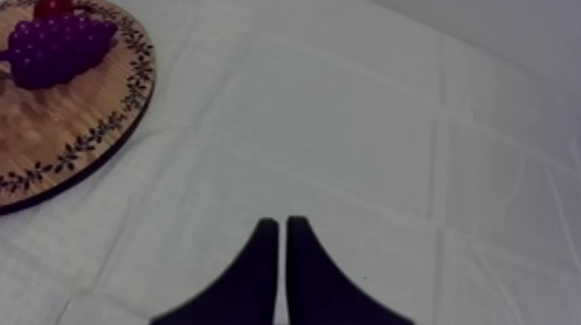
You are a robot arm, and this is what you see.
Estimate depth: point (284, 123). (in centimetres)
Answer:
38.2 cm
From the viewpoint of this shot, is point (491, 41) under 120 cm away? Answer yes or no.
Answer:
Yes
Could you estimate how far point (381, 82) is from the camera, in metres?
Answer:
0.463 m
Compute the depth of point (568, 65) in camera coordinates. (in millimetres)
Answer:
563 mm
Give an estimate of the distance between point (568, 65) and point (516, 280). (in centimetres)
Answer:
44.7 cm
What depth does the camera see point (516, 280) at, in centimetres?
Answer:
32.2 cm
